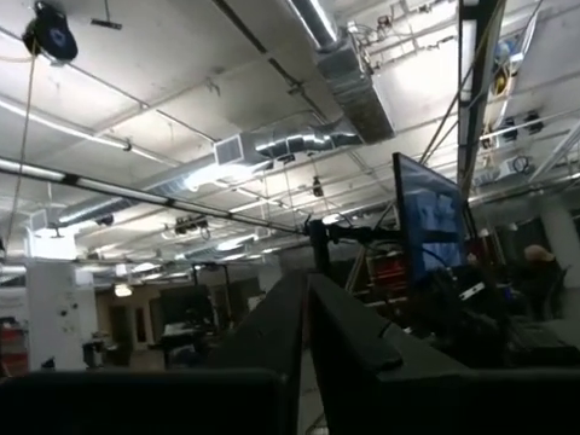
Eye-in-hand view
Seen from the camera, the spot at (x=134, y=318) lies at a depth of 472.1 centimeters.
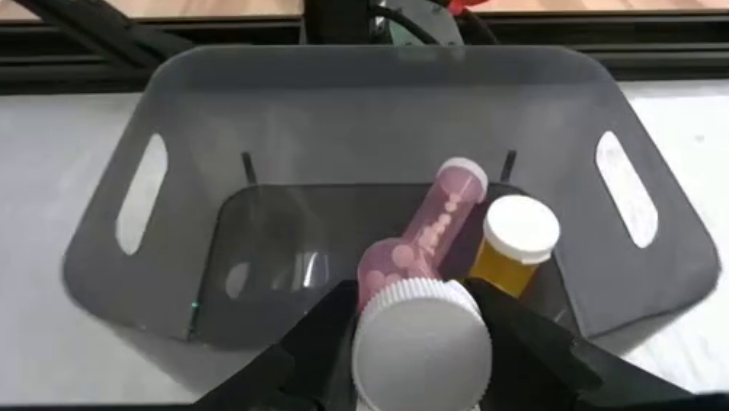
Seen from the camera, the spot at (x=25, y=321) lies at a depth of 21.5 centimeters.
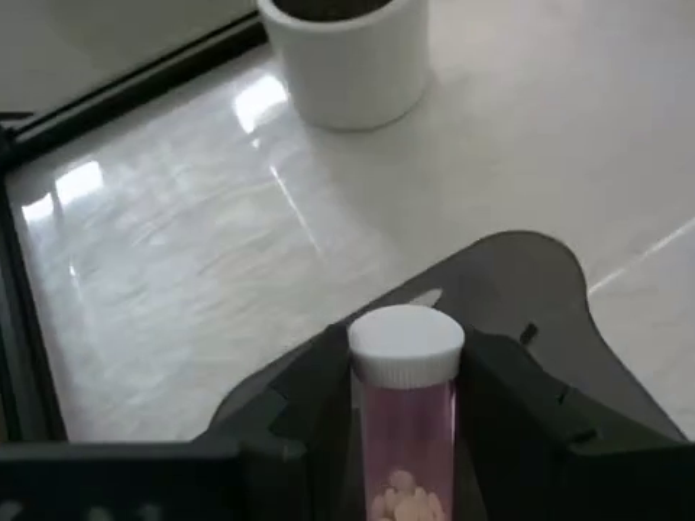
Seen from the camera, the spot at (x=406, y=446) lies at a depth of 10.1 centimeters.
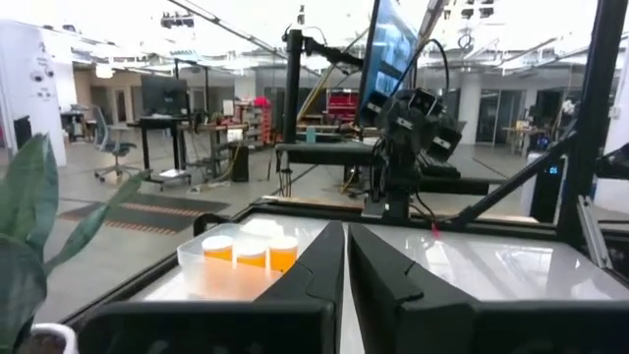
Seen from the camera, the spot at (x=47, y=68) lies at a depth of 406.4 centimeters.
